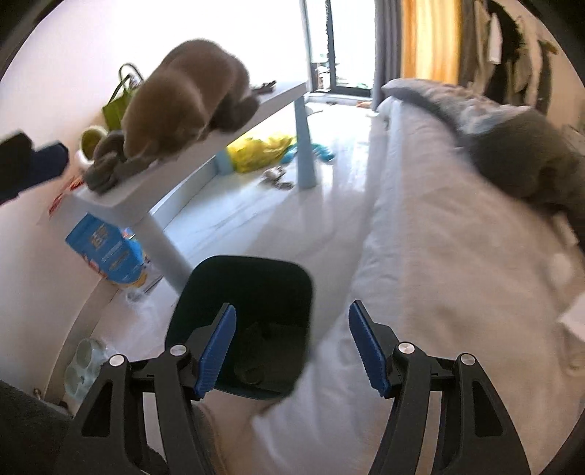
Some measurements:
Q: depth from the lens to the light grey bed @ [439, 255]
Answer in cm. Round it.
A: 16 centimetres
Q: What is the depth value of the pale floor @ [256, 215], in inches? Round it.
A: 34 inches
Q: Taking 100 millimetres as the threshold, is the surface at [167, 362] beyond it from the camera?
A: No
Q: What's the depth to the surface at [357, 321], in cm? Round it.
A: 10 centimetres
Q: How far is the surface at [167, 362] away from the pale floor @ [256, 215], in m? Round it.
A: 0.82 metres
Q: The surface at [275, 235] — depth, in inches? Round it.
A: 31 inches
